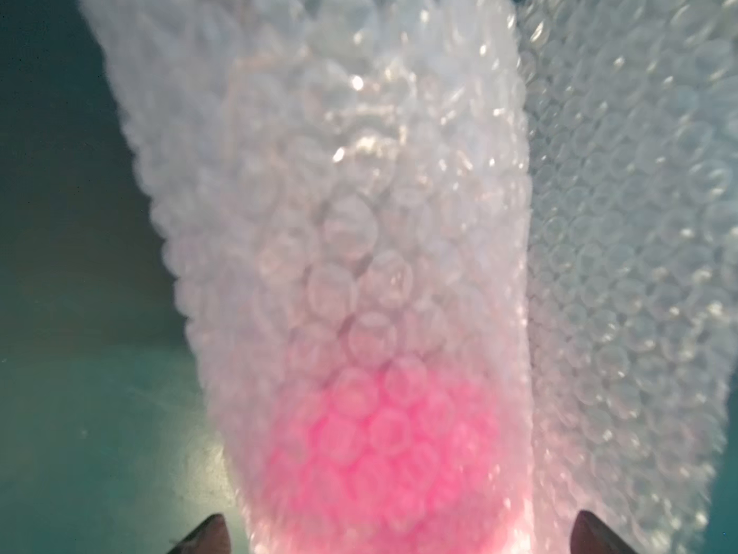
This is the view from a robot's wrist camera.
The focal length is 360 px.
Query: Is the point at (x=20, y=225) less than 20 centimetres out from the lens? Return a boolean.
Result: True
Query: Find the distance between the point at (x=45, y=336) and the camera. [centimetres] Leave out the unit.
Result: 13.5
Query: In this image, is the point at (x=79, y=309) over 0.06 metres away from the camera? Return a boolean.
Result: True
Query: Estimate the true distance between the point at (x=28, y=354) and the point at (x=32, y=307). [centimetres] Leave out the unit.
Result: 1.6
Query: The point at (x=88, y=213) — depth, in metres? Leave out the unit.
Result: 0.132
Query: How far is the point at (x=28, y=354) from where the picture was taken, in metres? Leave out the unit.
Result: 0.136
